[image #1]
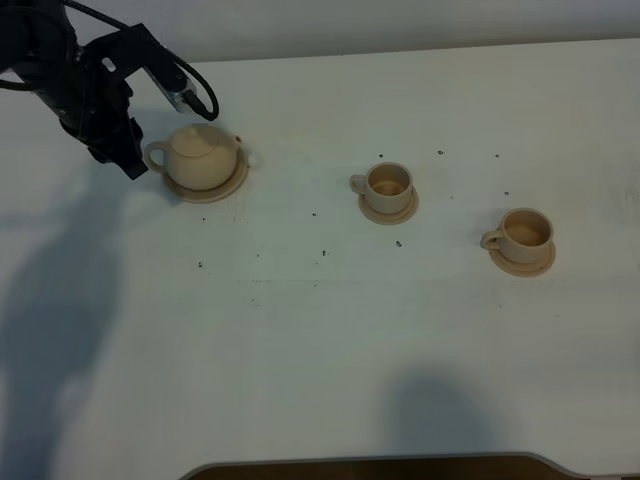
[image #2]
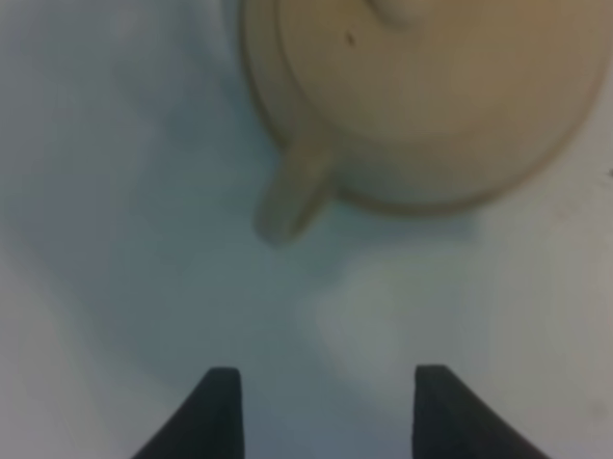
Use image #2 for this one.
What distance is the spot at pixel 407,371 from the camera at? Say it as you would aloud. twenty-four centimetres
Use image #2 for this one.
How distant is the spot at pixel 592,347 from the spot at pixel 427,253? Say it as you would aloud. six centimetres
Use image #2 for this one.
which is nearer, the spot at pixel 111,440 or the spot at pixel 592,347 the spot at pixel 592,347
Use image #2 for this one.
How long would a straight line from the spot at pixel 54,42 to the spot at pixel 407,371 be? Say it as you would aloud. eighteen centimetres
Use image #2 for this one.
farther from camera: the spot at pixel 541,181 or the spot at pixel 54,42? the spot at pixel 54,42
